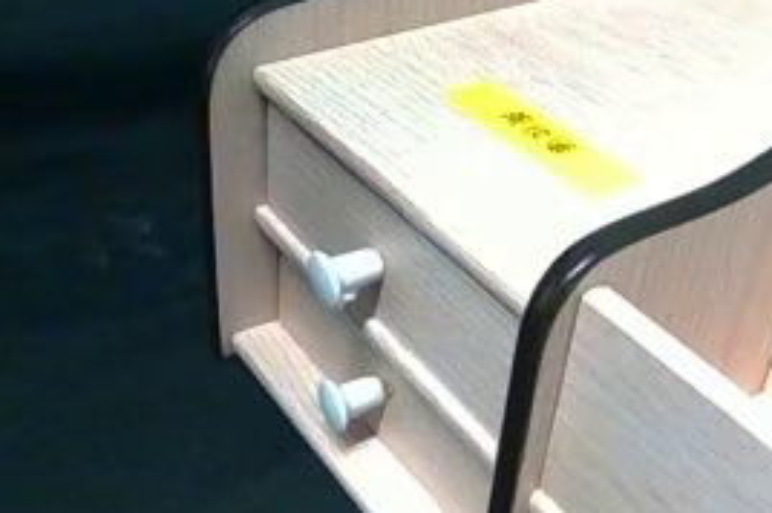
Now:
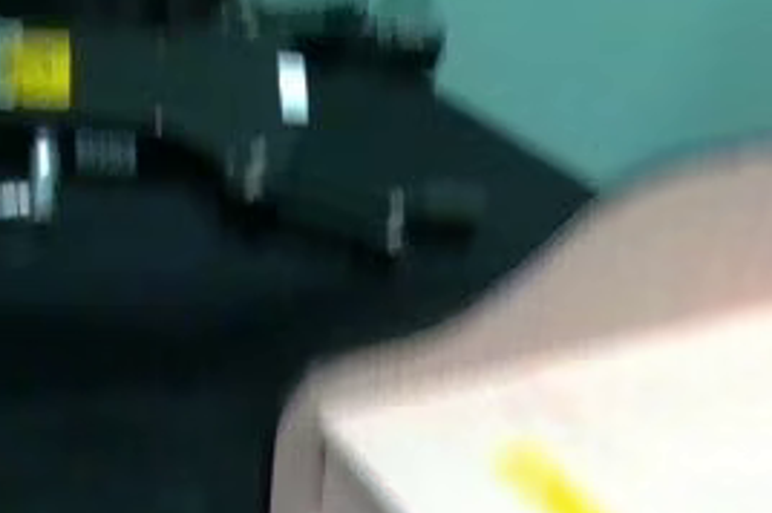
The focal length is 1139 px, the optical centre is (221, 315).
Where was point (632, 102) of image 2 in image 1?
out of view
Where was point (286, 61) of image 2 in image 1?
out of view
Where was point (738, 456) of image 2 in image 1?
[718, 73]
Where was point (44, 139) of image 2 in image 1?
out of view
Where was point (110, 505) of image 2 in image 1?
[55, 234]
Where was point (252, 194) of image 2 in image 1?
out of view
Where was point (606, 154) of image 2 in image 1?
out of view
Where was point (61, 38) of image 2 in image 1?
out of view
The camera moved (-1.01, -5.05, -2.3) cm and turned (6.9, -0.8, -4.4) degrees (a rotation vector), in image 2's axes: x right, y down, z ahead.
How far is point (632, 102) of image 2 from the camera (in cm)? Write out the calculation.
Same point in image 1: out of view, so can't triangulate
Depth ≈ 60.5 cm
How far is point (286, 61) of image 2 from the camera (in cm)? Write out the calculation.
Same point in image 1: out of view, so can't triangulate
Depth ≈ 35.2 cm
